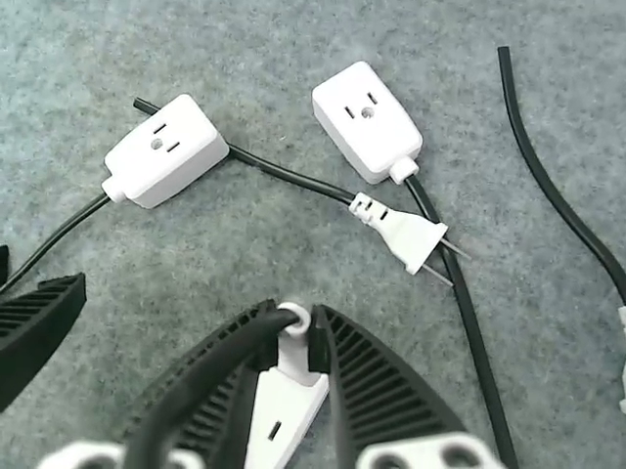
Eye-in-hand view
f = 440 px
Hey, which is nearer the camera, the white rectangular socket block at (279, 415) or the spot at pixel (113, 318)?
white rectangular socket block at (279, 415)
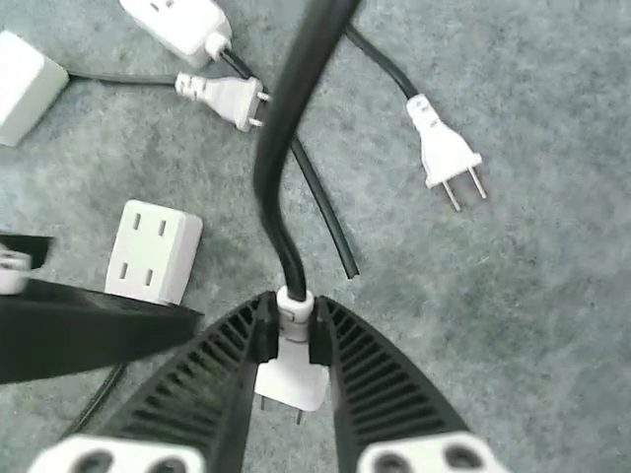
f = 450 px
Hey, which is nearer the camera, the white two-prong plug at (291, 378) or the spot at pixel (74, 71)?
white two-prong plug at (291, 378)
